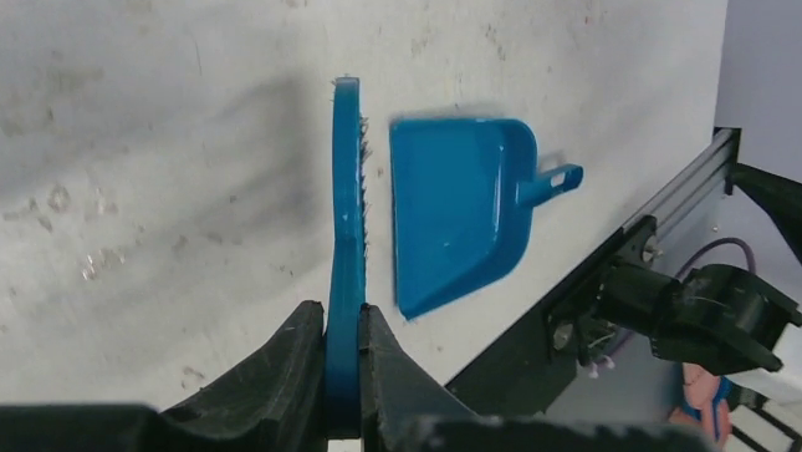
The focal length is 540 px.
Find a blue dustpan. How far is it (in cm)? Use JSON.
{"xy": [468, 183], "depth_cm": 36.9}
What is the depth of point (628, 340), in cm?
64.0
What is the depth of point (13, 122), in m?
0.198
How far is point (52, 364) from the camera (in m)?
0.232
